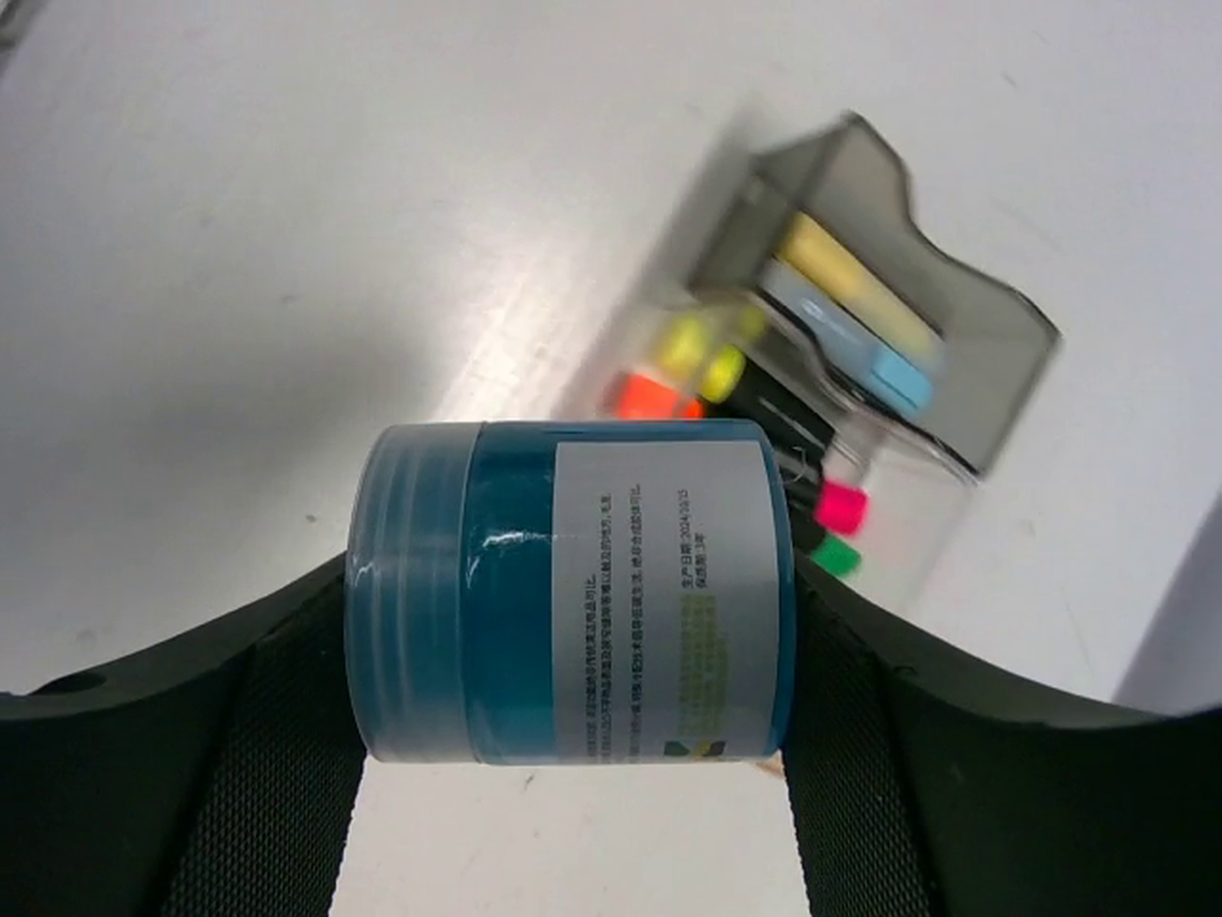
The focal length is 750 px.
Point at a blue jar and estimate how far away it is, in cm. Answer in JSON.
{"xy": [569, 591], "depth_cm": 10.9}
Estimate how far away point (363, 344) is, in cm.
28.9
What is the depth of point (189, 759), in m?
0.075
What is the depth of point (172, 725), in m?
0.072
